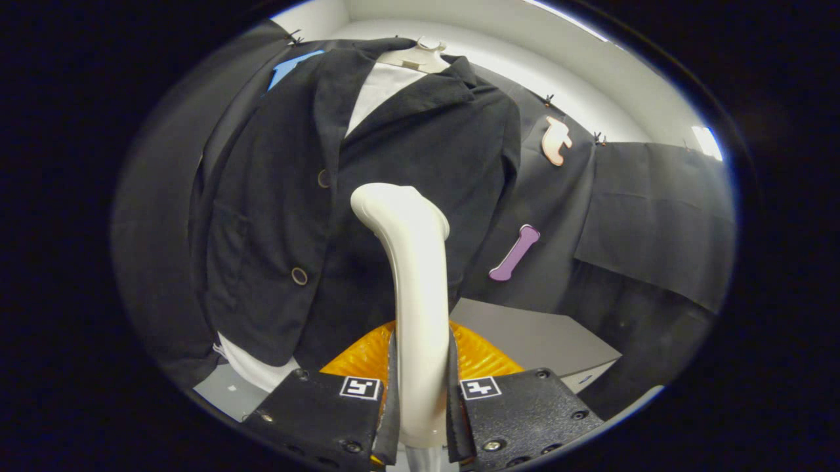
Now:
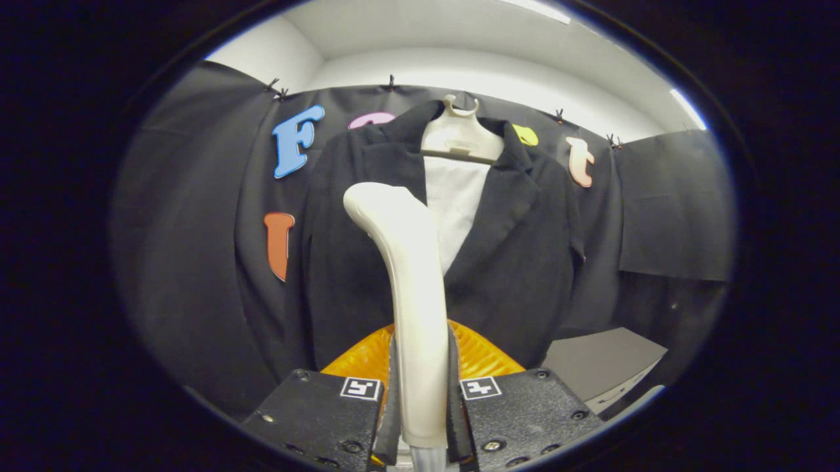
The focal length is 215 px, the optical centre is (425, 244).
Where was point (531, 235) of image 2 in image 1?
[435, 121]
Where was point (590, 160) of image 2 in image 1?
[567, 144]
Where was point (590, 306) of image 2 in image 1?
[534, 287]
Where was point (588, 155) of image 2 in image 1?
[566, 139]
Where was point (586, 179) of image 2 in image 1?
[557, 159]
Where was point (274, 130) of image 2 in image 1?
[276, 66]
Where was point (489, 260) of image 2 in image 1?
[380, 127]
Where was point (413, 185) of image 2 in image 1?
[344, 78]
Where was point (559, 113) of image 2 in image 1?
[549, 97]
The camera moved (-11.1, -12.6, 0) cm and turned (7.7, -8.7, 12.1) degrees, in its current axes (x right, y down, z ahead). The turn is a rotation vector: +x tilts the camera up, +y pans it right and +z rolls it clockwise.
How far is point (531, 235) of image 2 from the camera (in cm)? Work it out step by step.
Same point in image 1: (435, 121)
Lens distortion: too large to triangulate
Depth by eye: about 23.2 cm
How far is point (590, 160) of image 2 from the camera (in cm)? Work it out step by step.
Same point in image 1: (567, 144)
Lens distortion: too large to triangulate
Depth by eye: about 69.0 cm
